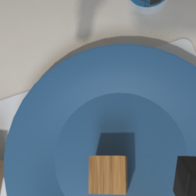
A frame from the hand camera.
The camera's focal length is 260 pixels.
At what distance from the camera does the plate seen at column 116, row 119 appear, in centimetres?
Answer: 28 centimeters.
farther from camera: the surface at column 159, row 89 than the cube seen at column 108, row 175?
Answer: Yes.
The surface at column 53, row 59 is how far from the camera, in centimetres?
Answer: 32 centimeters.
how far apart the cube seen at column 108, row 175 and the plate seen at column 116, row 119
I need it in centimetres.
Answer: 7 centimeters.
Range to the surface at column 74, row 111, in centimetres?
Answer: 29 centimeters.
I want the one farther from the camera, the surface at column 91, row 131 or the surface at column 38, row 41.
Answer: The surface at column 38, row 41.
